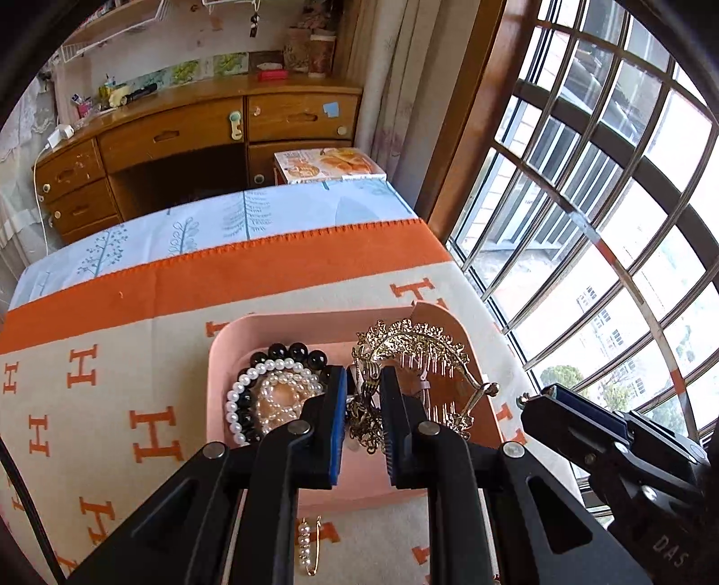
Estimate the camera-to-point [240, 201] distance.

32.5 centimeters or so.

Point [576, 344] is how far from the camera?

I'd say 46.4 centimeters.

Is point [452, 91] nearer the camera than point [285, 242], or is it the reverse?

That's point [285, 242].

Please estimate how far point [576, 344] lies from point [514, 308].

Roughly 24.8 centimeters.

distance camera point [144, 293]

The depth is 22.0 centimeters.

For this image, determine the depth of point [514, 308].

69.8 centimeters from the camera.

